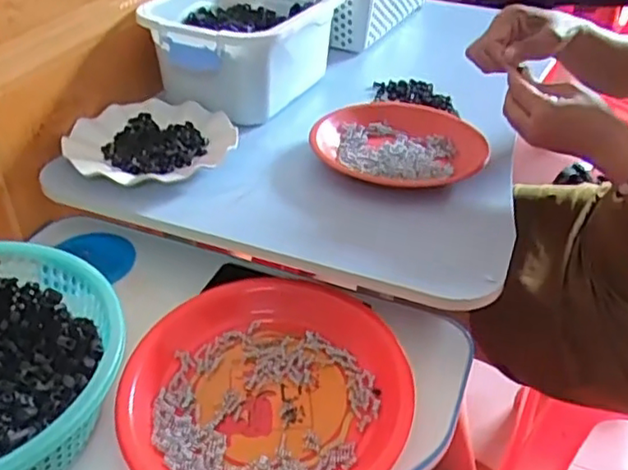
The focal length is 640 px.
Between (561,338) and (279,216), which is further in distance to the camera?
(561,338)

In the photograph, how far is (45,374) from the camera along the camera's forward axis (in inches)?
19.73

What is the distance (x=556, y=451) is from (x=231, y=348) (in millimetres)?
583

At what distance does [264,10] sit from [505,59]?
0.458 m

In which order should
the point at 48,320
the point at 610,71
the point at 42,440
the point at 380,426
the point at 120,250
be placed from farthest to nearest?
the point at 610,71 > the point at 120,250 > the point at 48,320 > the point at 380,426 > the point at 42,440

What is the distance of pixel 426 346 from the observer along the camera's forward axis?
556mm

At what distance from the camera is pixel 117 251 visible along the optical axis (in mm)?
717

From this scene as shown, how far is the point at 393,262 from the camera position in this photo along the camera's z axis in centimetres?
55.8

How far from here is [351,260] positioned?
56.1 centimetres

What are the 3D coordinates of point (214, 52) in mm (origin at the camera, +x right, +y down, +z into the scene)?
(-120, -219, 760)

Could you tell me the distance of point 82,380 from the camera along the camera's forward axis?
1.581ft

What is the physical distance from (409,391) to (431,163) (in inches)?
12.50

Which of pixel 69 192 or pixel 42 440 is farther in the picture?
pixel 69 192

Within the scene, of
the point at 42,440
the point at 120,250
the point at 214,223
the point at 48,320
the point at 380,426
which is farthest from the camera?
the point at 120,250

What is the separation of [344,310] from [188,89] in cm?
41.9

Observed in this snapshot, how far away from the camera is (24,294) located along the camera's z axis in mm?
558

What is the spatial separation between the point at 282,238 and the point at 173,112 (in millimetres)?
299

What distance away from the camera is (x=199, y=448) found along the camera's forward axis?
0.487m

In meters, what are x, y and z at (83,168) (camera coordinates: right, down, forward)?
(-0.246, -0.071, 0.678)

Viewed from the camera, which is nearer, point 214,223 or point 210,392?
point 210,392

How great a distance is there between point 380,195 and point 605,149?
9.84 inches

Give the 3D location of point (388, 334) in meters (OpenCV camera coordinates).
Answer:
(0.064, 0.086, 0.550)

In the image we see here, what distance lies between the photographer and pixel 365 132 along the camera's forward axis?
786 mm
